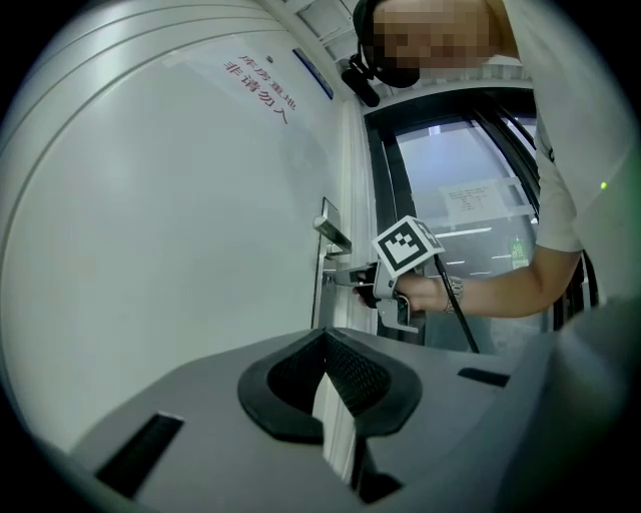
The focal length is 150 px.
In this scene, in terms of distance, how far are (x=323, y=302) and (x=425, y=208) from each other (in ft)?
2.454

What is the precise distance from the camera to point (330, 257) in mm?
337

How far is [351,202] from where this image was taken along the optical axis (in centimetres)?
42.9

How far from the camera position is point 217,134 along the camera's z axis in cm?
15.1

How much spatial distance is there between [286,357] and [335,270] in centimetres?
28.2

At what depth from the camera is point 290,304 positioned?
24.3 centimetres

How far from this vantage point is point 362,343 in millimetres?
85

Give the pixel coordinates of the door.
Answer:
(151, 200)

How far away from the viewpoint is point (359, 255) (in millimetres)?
411

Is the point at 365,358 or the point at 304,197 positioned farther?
the point at 304,197

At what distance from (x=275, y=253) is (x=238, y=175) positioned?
127 millimetres

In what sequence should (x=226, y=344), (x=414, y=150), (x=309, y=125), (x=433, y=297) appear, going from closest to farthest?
(x=226, y=344)
(x=433, y=297)
(x=309, y=125)
(x=414, y=150)

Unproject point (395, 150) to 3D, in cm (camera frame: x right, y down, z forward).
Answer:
(53.3, -73.7, 88.1)

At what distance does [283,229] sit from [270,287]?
3.77 inches

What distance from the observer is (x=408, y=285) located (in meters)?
0.202

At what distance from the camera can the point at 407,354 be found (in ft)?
0.222

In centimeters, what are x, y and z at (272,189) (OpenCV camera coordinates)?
(-7.7, -10.7, 23.2)
